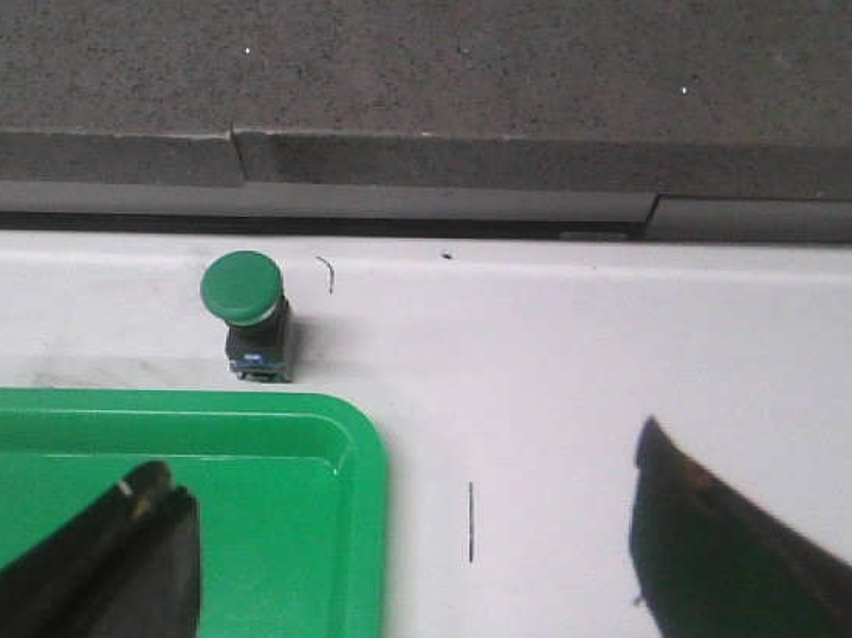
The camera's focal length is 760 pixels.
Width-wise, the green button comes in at four centimetres.
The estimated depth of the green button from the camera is thirty-five centimetres.
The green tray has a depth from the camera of thirty-eight centimetres.
